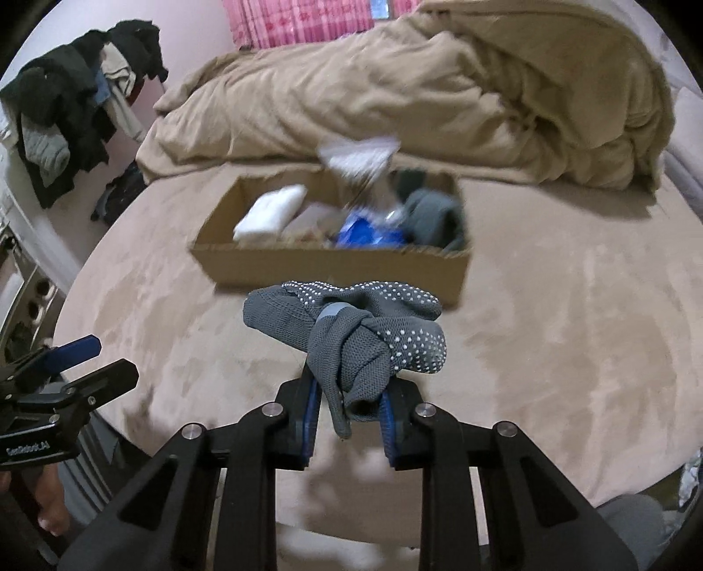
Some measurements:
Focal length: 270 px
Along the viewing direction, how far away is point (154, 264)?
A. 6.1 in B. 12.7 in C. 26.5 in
B. 12.7 in
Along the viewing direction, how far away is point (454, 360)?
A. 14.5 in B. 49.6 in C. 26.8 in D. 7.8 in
D. 7.8 in
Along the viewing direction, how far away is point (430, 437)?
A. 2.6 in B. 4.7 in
A. 2.6 in
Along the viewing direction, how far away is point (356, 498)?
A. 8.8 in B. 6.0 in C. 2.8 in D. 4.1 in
B. 6.0 in
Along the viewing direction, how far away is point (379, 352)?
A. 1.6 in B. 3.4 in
B. 3.4 in
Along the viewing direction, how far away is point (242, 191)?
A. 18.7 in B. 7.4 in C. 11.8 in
C. 11.8 in
